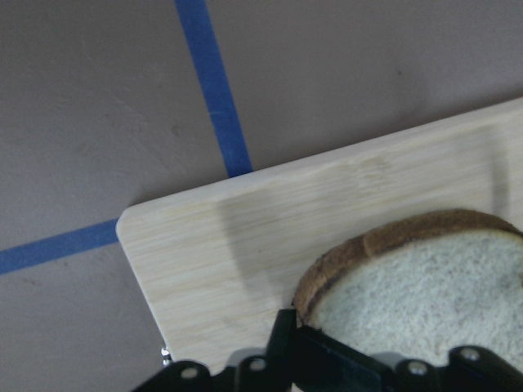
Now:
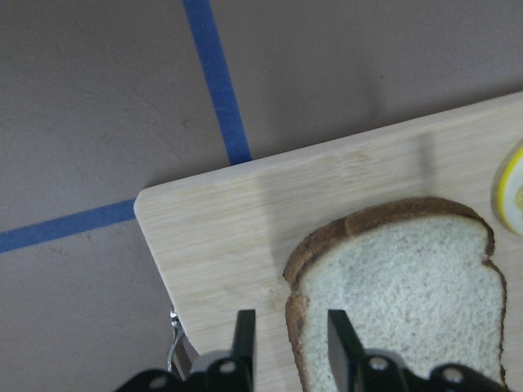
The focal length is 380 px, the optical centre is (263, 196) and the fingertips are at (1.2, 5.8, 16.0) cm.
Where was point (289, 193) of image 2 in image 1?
[298, 208]
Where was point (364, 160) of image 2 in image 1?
[384, 168]
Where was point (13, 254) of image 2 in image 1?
out of view
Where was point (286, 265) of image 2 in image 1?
[295, 292]
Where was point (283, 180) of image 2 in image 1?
[291, 193]
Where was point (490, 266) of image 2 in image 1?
out of view
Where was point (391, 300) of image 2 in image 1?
[419, 331]
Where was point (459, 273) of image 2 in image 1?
[496, 297]
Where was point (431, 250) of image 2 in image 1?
[464, 271]
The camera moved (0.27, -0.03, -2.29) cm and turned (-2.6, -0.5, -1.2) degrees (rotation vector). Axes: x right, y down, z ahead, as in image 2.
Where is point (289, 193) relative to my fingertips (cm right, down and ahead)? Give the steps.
Match in image 1: (298, 208)
Lens distortion: small
Corrected for the turn = (298, 208) rotated by (2.6, 0.5, 1.2) degrees = (301, 192)
Shift in x = 301 - 289 = 12 px
Pixels from centre = 301 - 263 = 38 px
Depth = (focal length * move right - pixels from centre * move ahead) / shift = (380 * 0.27 - 38 * (-2.29)) / 12 = (102.6 - (-87.02)) / 12 = 189.62 / 12 = 15.8 cm
Right of the camera = (x - centre x) * depth / focal length = (289 - 263) * 15.8 / 380 = 1.1 cm
Down from the camera = (y - centre y) * depth / focal length = (193 - 196) * 15.8 / 380 = -0.1 cm
Offset = (right, down, depth) - fingertips = (1.1, -0.1, 15.8) - (1.2, 5.8, 16.0) = (-0.1, -5.9, -0.2) cm
Between the fingers? no
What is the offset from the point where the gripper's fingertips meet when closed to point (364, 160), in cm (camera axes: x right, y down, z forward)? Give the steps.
Match in image 1: (384, 168)
Lens distortion: small
Corrected for the turn = (384, 168) rotated by (2.6, 0.5, 1.2) degrees = (389, 153)
Shift in x = 389 - 364 = 25 px
Pixels from centre = 389 - 263 = 126 px
Depth = (focal length * move right - pixels from centre * move ahead) / shift = (380 * 0.27 - 126 * (-2.29)) / 25 = (102.6 - (-288.54)) / 25 = 391.14 / 25 = 15.6 cm
Right of the camera = (x - centre x) * depth / focal length = (364 - 263) * 15.6 / 380 = 4.1 cm
Down from the camera = (y - centre y) * depth / focal length = (160 - 196) * 15.6 / 380 = -1.5 cm
Offset = (right, down, depth) - fingertips = (4.1, -1.5, 15.6) - (1.2, 5.8, 16.0) = (2.9, -7.3, -0.4) cm
Between the fingers? no
